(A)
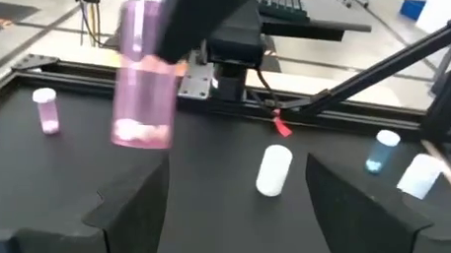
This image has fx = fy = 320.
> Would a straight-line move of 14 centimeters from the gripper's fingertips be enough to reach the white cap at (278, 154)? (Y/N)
N
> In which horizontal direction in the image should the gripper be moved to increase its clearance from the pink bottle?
right
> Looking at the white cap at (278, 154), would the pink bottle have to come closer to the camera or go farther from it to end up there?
farther
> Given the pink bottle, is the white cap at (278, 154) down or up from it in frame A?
down
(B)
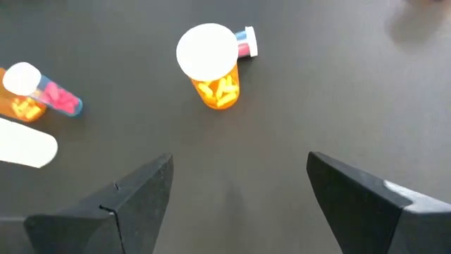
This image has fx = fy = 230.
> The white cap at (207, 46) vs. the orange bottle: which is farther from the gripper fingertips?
orange bottle
